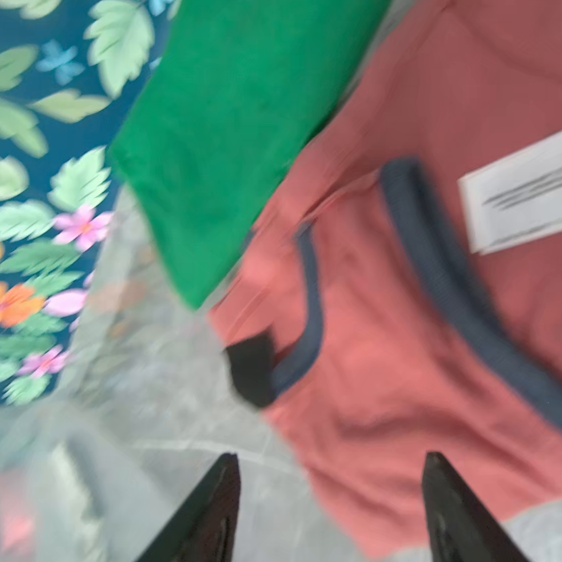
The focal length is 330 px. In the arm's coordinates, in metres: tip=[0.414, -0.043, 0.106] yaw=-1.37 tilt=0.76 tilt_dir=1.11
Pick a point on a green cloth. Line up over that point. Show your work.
Green cloth: at (242, 118)
Going straight down, the gripper lands at: (415, 398)
Error right in the picture ~ -0.122 m
Error up in the picture ~ 0.148 m
Picture right, in the arm's axes = (cos(yaw), sin(yaw)) = (cos(-1.37), sin(-1.37)) = (0.199, -0.980)
Picture up, in the arm's axes = (-sin(yaw), cos(yaw)) = (0.980, 0.199)
Move = error right * picture right + error up * picture up = -0.122 * (0.199, -0.980) + 0.148 * (0.980, 0.199) = (0.121, 0.149) m
Goal = tip + move = (0.414, -0.043) + (0.121, 0.149) = (0.535, 0.106) m
Length of the move = sqrt(0.121**2 + 0.149**2) = 0.192 m
Already lined up (within 0.02 m)? 0.192 >= 0.02, so no
